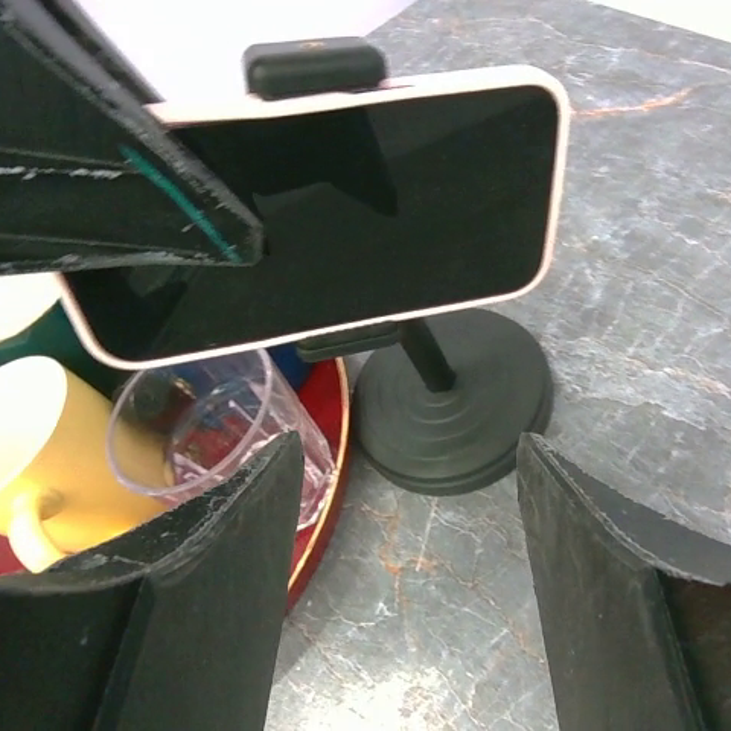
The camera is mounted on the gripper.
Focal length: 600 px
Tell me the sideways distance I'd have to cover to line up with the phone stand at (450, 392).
Maybe 1.9cm right.
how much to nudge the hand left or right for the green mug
My estimate is 21.4cm left.
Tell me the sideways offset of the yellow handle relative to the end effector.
About 15.6cm left, I think.
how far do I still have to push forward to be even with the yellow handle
2.0cm forward.
